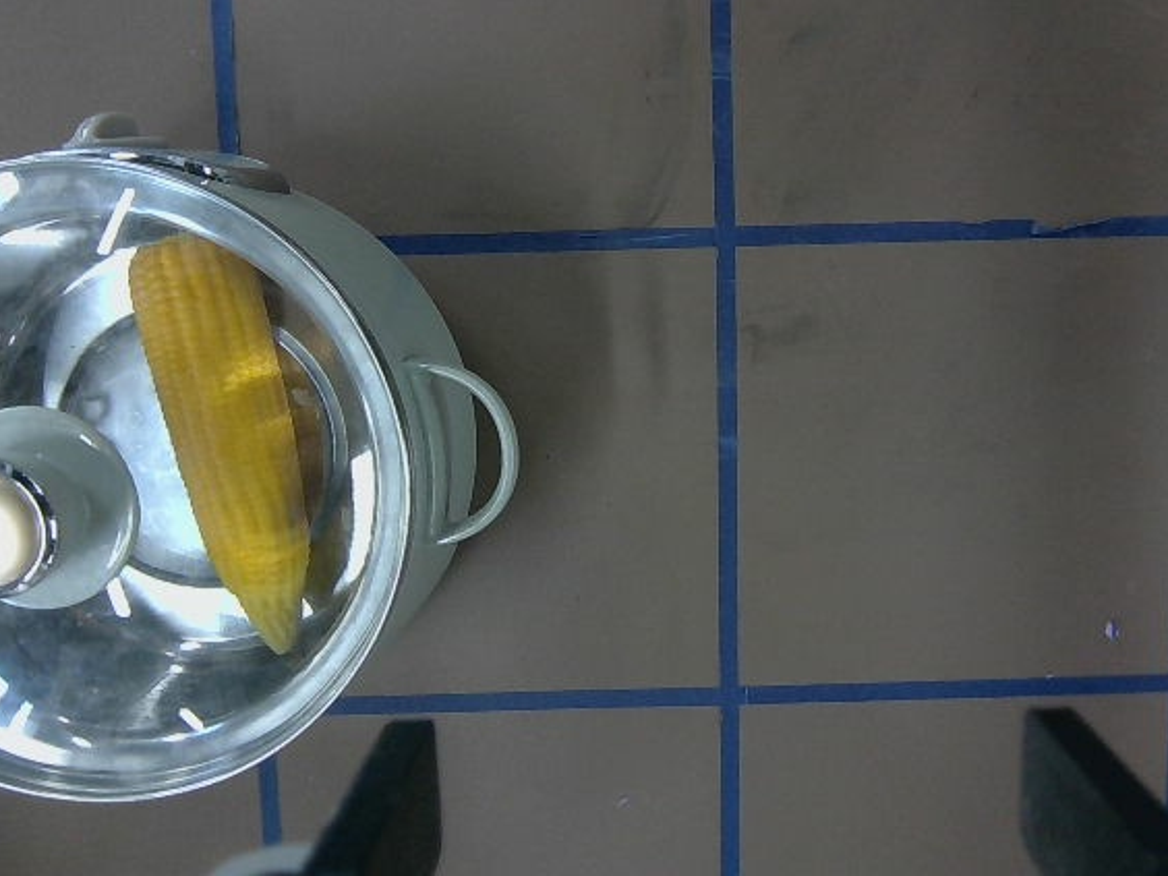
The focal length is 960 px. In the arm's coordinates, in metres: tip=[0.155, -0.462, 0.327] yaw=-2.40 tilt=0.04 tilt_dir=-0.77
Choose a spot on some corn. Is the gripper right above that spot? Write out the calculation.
Corn: at (197, 297)
Where the gripper would land: (678, 458)
Offset right in the picture ≈ -0.193 m
Offset up in the picture ≈ 0.081 m
Picture right, in the arm's axes = (cos(yaw), sin(yaw)) = (cos(-2.40), sin(-2.40)) = (-0.737, -0.675)
Picture up, in the arm's axes = (-sin(yaw), cos(yaw)) = (0.675, -0.737)
Move = offset right × picture right + offset up × picture up = -0.193 × (-0.737, -0.675) + 0.081 × (0.675, -0.737) = (0.197, 0.071) m
New position = tip + move = (0.155, -0.462) + (0.197, 0.071) = (0.352, -0.391) m
Length of the move = √(0.197² + 0.071²) = 0.209 m
Lined up (within 0.02 m)? 0.209 ≥ 0.02, so no
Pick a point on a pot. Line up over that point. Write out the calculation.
Pot: at (133, 684)
Where the gripper would land: (678, 458)
Offset right in the picture ≈ -0.231 m
Offset up in the picture ≈ -0.080 m
Picture right, in the arm's axes = (cos(yaw), sin(yaw)) = (cos(-2.40), sin(-2.40)) = (-0.737, -0.675)
Picture up, in the arm's axes = (-sin(yaw), cos(yaw)) = (0.675, -0.737)
Move = offset right × picture right + offset up × picture up = -0.231 × (-0.737, -0.675) + (-0.080) × (0.675, -0.737) = (0.116, 0.215) m
New position = tip + move = (0.155, -0.462) + (0.116, 0.215) = (0.271, -0.247) m
Length of the move = √(0.116² + 0.215²) = 0.244 m
Lined up already (within 0.02 m)? 0.244 ≥ 0.02, so no
